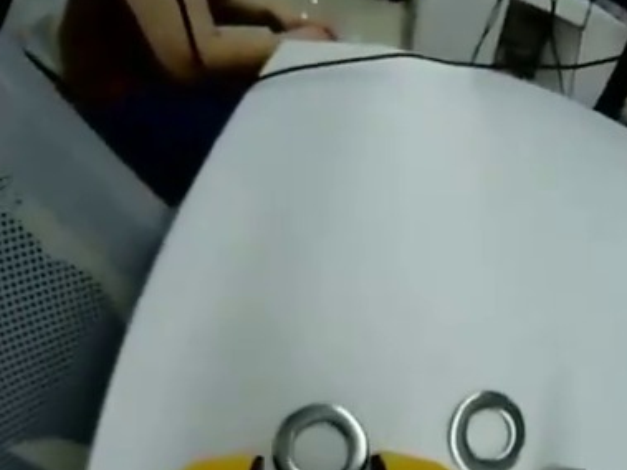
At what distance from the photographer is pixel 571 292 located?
0.150 metres

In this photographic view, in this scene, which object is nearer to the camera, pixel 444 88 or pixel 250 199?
pixel 250 199

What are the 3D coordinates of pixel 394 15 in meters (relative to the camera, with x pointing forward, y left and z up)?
(2.414, -0.652, 1.824)

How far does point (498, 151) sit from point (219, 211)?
0.184m

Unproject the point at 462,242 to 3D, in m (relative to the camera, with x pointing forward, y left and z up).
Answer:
(0.168, -0.075, -0.001)

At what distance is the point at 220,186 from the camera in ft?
0.640

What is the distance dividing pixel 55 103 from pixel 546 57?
2.276 metres

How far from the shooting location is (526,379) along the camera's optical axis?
125mm

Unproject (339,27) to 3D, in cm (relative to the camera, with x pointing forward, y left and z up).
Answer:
(219.9, -19.4, 150.5)

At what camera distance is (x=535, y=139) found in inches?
8.89

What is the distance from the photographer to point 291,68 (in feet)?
0.859

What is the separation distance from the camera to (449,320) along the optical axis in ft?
0.470

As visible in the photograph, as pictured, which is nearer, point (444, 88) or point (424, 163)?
point (424, 163)

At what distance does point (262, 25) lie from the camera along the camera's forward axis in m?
0.703

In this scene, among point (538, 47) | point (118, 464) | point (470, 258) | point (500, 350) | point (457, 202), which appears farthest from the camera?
point (538, 47)

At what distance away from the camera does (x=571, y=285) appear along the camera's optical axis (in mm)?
152

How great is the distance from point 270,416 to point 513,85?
34.0cm

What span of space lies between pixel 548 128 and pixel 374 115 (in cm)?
15.3

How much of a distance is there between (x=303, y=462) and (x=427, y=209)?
0.137 m

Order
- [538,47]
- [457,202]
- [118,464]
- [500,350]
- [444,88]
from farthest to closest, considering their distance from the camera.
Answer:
[538,47] > [444,88] > [457,202] > [500,350] > [118,464]

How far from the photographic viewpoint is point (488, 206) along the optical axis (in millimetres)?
183

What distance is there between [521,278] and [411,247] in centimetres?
6.1

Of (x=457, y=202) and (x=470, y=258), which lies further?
(x=457, y=202)
